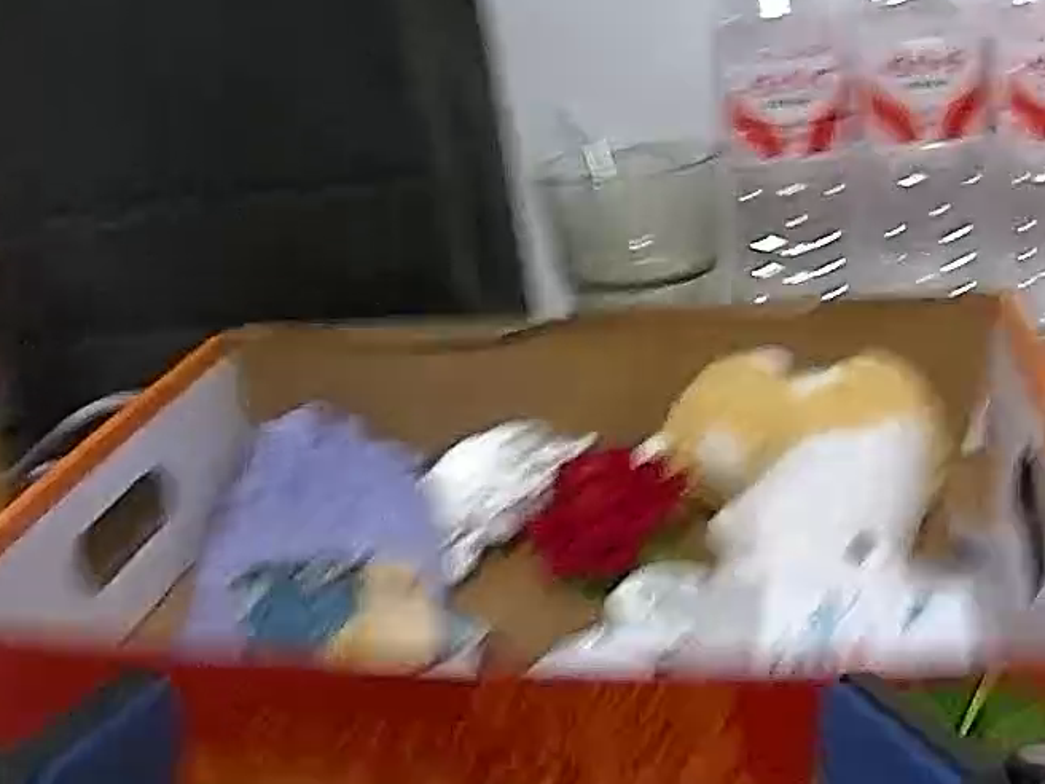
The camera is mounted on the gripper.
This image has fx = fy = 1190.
**If the photo were flipped vertically, which side would the purple cloth at (x=320, y=485) be on, right or left?**
left

**For a person standing where the camera is and facing the same way, which hand, right or left, is nearer to the purple cloth at (x=320, y=485)?**
left

